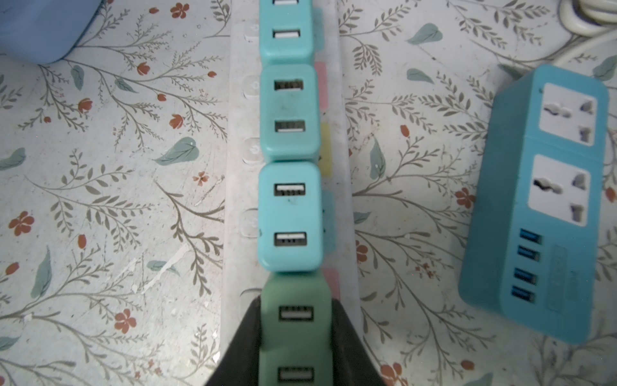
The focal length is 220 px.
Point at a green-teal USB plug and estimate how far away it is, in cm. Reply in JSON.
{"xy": [296, 334], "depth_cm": 7.6}
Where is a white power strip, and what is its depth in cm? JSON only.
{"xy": [240, 187], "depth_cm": 13.2}
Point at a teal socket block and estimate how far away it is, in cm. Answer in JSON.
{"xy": [540, 200], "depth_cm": 12.9}
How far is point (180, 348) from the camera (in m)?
0.143
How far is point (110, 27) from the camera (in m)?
0.190
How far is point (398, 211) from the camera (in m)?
0.159
